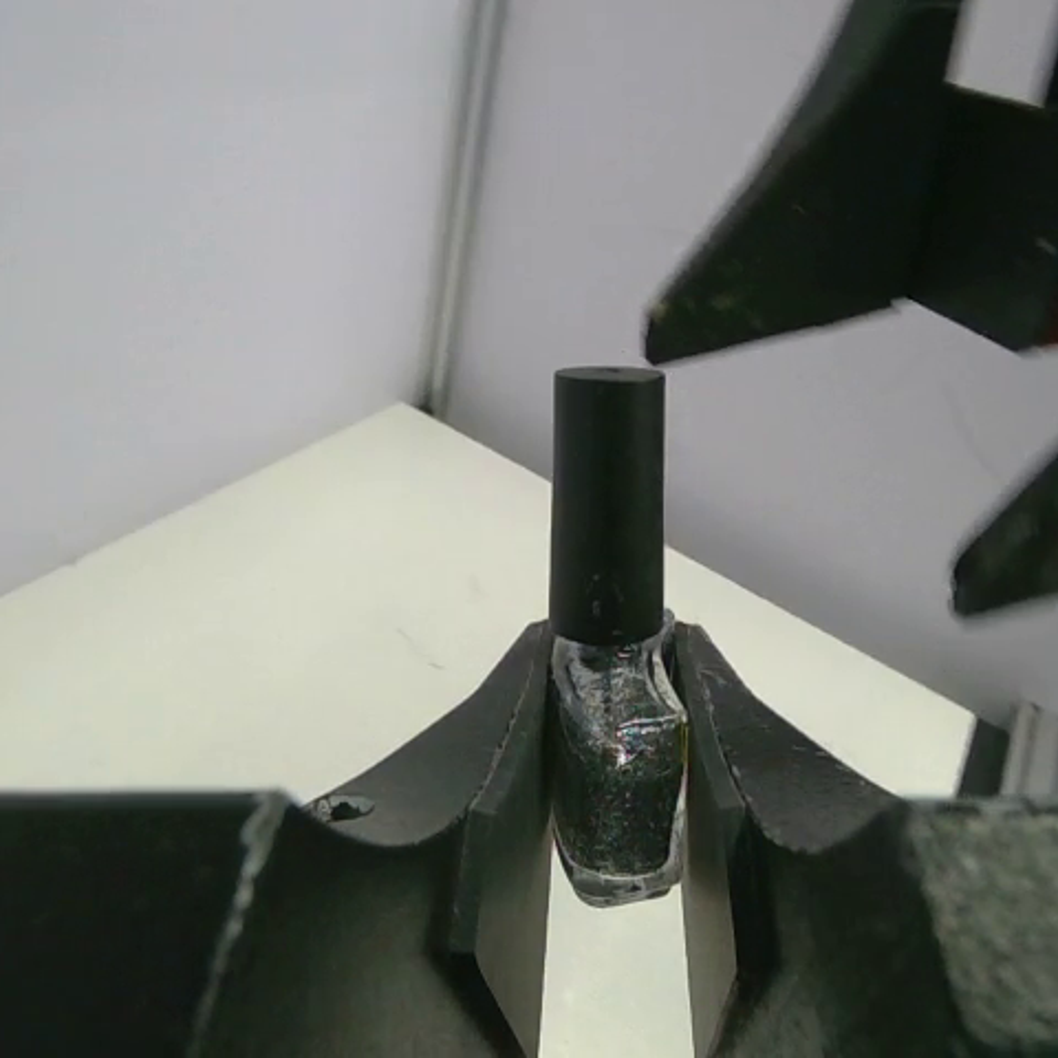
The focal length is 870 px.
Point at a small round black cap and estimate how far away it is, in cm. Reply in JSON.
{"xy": [609, 408], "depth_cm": 11.4}
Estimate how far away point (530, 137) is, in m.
0.826
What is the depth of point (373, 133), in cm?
75.0
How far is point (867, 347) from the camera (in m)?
0.767
